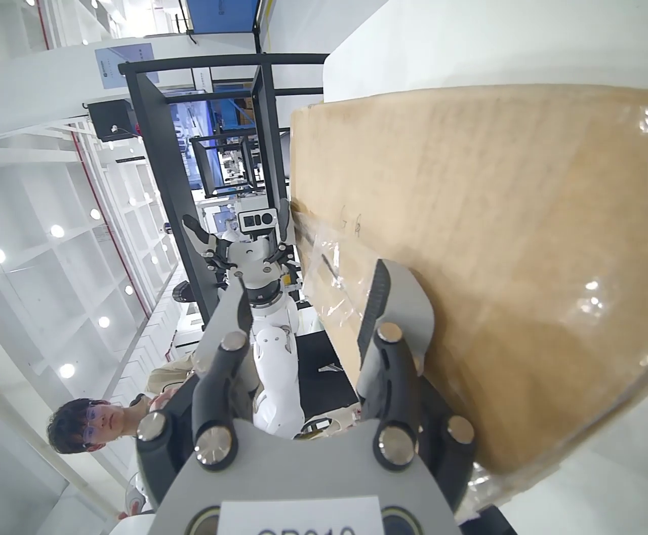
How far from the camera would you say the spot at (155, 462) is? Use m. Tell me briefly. About 0.059 m from the camera.
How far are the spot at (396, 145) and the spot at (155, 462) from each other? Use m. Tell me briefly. roughly 0.136 m
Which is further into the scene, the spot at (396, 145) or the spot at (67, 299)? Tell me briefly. Probably the spot at (67, 299).
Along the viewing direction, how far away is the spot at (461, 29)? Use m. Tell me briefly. Maybe 0.213 m.
